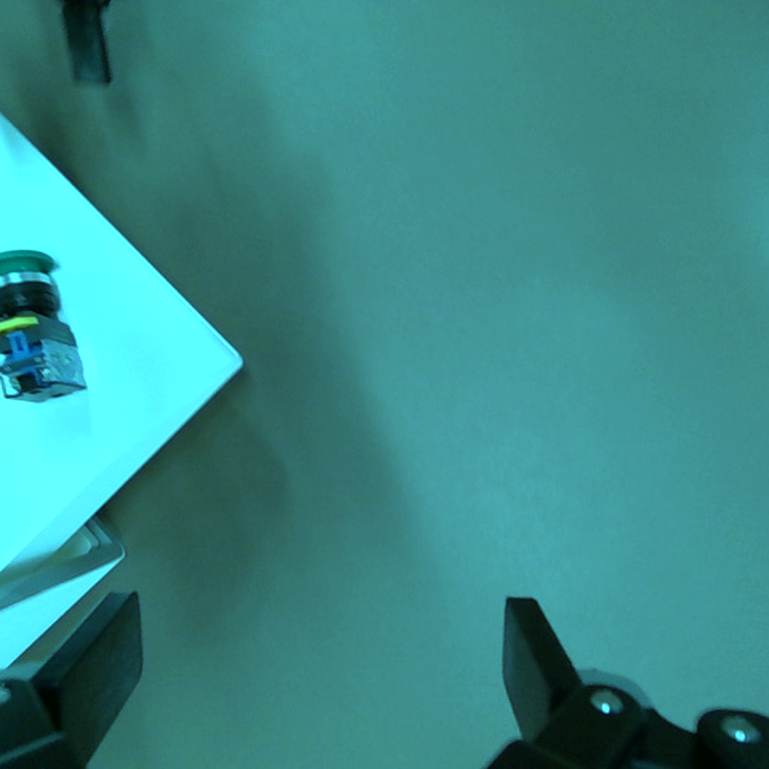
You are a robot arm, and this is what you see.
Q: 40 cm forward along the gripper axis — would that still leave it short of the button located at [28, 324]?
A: no
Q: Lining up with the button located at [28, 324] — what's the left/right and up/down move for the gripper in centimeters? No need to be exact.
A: left 16; up 7
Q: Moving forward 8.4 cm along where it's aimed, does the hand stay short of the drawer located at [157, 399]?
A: yes
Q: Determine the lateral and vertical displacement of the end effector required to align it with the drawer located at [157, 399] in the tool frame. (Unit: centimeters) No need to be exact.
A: left 11; up 3
